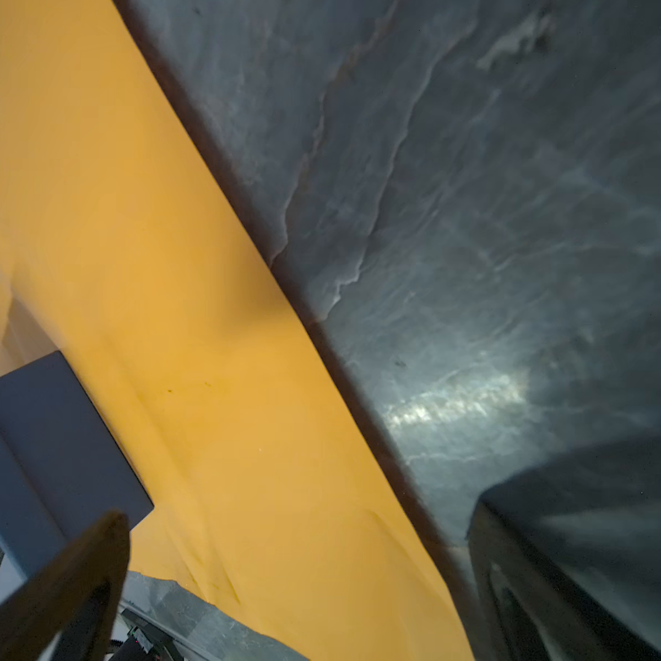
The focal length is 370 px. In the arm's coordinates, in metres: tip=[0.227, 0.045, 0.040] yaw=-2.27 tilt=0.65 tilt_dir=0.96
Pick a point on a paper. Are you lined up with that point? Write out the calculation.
Paper: pixel (125, 258)
Going straight down, the gripper lands at: (352, 450)
Offset right in the image ≈ -0.105 m
Offset up in the image ≈ 0.037 m
Image right, in the arm's axes = (cos(yaw), sin(yaw)) = (cos(-2.27), sin(-2.27)) = (-0.644, -0.765)
Image up, in the arm's axes = (-sin(yaw), cos(yaw)) = (0.765, -0.644)
Move = offset right × image right + offset up × image up = -0.105 × (-0.644, -0.765) + 0.037 × (0.765, -0.644) = (0.096, 0.056) m
New position = tip + move = (0.227, 0.045) + (0.096, 0.056) = (0.323, 0.101) m
Distance to move = √(0.096² + 0.056²) = 0.111 m
Lined up (within 0.02 m)? 0.111 ≥ 0.02, so no
